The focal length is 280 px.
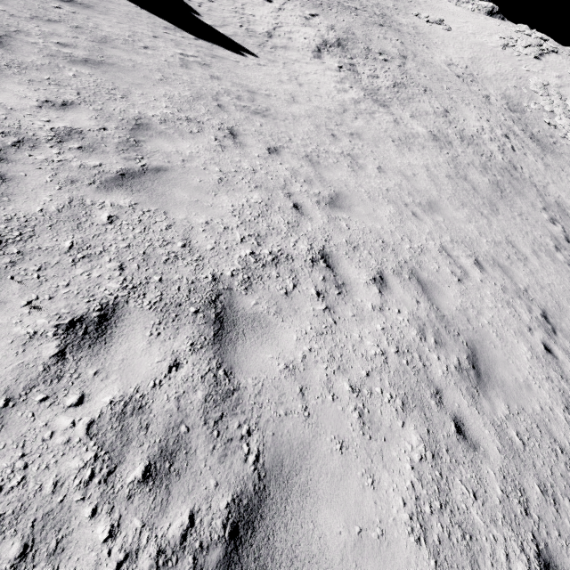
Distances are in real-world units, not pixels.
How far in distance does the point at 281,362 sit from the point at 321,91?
46.2 ft

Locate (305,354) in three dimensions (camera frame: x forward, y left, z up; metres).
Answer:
(3.17, -0.22, -0.78)

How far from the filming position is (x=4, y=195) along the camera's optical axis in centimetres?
290

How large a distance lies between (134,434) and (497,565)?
10.9 feet

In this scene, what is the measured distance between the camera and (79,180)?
3.52 metres

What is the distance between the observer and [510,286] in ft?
23.8

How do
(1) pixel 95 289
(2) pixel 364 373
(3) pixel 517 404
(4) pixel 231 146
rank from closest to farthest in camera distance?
(1) pixel 95 289, (2) pixel 364 373, (3) pixel 517 404, (4) pixel 231 146

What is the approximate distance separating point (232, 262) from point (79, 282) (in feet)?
5.34

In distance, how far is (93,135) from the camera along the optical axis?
428 cm

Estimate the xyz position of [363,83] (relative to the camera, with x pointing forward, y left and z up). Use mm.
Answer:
(16062, -4442, 11369)

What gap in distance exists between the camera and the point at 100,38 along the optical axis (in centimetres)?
707

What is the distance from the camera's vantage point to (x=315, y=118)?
1027 centimetres

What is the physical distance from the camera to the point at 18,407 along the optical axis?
1880 mm

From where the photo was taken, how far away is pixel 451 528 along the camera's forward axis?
258cm

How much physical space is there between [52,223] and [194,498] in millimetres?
2922

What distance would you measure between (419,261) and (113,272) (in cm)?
569

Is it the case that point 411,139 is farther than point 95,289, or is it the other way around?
point 411,139

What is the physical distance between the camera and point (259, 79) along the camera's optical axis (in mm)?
10828

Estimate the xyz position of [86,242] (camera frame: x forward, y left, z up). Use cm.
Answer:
(296, 205, 44)

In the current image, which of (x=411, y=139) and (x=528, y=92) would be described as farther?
(x=528, y=92)

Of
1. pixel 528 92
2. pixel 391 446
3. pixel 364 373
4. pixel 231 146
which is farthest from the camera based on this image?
pixel 528 92

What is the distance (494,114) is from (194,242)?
3026cm

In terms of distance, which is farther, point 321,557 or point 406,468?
point 406,468
